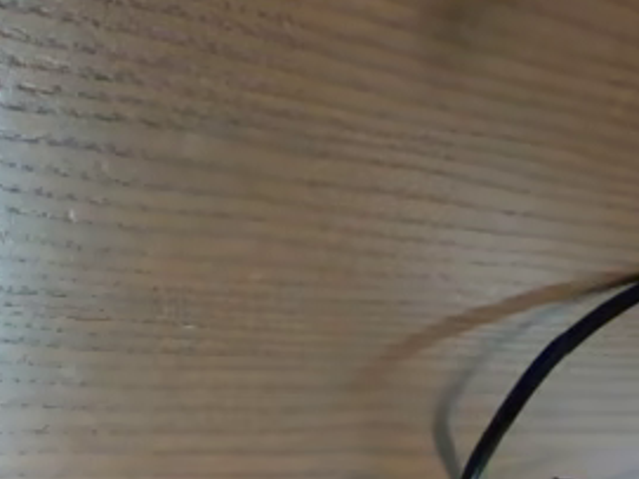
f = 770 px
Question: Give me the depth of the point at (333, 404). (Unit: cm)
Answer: 19.7 cm.

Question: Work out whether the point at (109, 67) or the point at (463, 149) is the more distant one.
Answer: The point at (463, 149).

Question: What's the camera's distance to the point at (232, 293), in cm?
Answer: 15.0 cm.

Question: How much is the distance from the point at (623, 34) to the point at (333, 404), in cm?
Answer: 10.4 cm.

